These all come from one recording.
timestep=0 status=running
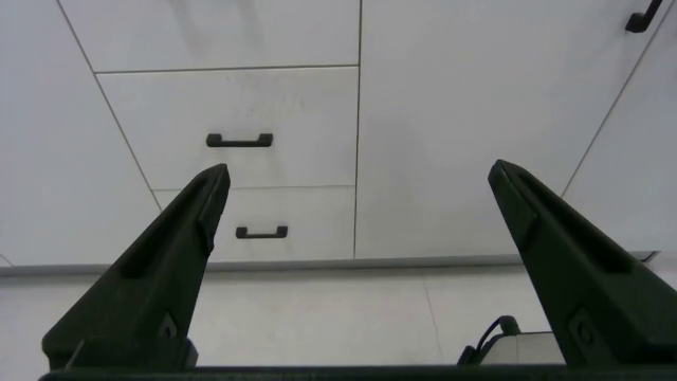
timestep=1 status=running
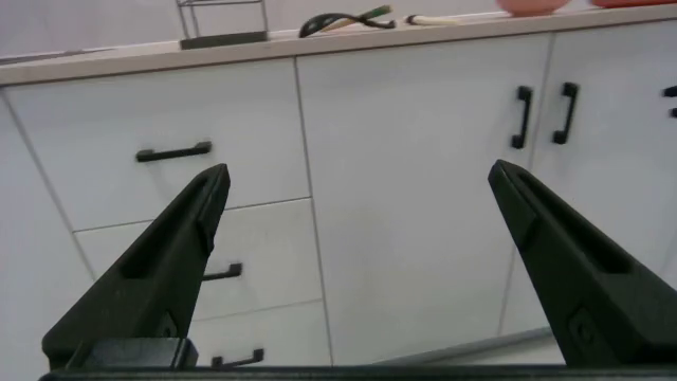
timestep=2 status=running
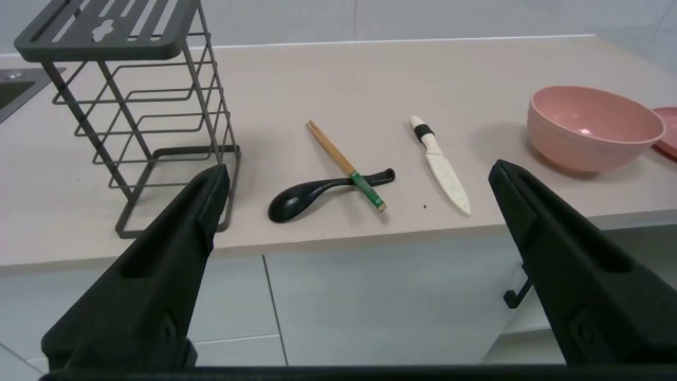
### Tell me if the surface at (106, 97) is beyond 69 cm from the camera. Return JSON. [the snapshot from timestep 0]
{"value": false}

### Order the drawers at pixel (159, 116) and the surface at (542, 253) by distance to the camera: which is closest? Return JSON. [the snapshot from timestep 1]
{"value": "surface at (542, 253)"}

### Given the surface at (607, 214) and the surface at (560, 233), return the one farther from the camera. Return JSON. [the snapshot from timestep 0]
{"value": "surface at (607, 214)"}

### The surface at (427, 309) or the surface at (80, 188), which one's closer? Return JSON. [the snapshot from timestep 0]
{"value": "surface at (80, 188)"}

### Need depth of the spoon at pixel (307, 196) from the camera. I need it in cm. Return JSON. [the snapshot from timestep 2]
{"value_cm": 38.7}

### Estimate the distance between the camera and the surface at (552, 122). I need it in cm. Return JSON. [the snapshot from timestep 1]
{"value_cm": 59.7}

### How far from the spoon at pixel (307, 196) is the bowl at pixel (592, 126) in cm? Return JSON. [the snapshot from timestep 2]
{"value_cm": 42.3}

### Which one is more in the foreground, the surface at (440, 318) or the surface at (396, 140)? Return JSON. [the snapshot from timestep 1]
{"value": "surface at (396, 140)"}

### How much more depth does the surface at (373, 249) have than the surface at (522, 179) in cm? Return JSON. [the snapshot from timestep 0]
{"value_cm": 61.5}

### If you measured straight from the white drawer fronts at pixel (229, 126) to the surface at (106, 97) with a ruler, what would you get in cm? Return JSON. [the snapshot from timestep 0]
{"value_cm": 18.0}

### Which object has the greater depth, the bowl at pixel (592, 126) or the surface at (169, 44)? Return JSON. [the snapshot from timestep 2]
{"value": "bowl at pixel (592, 126)"}

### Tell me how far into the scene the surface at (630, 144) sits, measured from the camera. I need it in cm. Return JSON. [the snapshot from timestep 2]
{"value_cm": 38.0}

